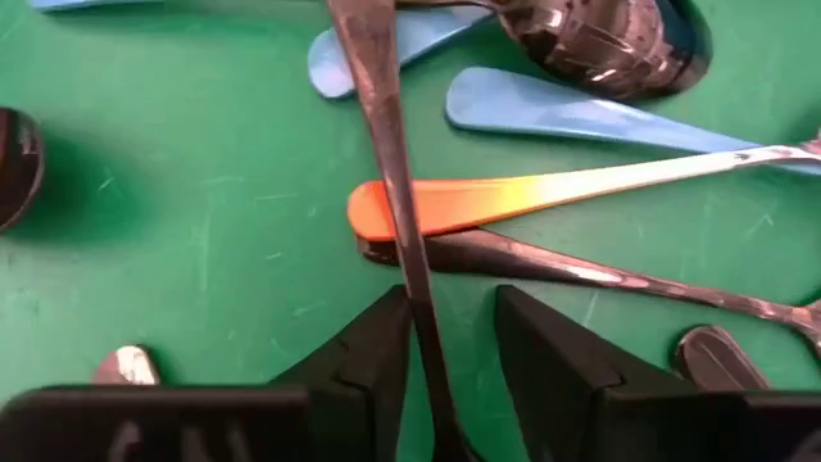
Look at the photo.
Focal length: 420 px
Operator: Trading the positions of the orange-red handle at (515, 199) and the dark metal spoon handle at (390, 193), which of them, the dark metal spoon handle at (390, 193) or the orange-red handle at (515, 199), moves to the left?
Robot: The orange-red handle.
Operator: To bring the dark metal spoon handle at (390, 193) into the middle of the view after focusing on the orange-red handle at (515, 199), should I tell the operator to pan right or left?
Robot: Left.
